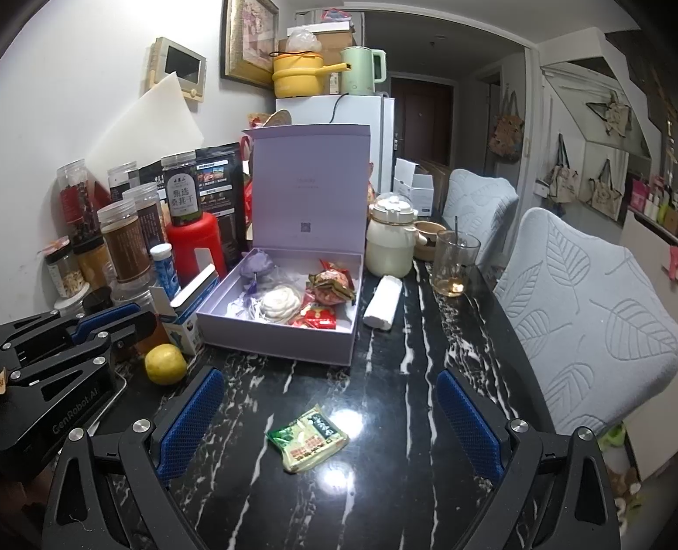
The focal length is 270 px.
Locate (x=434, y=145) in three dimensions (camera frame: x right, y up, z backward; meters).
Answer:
(1.388, 1.890, -3.398)

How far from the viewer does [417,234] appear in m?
0.490

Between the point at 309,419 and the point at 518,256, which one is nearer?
the point at 309,419

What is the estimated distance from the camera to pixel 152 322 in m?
0.147

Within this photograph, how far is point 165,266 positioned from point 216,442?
242 mm

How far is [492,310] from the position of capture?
0.443 meters

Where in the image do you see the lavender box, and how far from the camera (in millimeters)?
(287, 333), 321 millimeters

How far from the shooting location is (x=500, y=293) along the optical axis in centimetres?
50.6

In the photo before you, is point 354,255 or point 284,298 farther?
point 354,255

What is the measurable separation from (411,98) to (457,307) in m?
3.794

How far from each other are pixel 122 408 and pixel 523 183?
2233mm

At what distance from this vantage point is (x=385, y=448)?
0.763 ft

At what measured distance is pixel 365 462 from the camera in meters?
0.218

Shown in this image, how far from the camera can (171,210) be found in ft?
1.158

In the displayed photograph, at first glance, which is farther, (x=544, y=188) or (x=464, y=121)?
(x=464, y=121)

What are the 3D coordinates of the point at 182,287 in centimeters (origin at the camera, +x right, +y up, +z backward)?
(-26.0, -1.8, -39.3)

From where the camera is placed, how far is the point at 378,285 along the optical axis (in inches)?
19.95

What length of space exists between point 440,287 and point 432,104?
12.338 ft

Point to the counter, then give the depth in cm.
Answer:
[401, 342], 37.4 cm
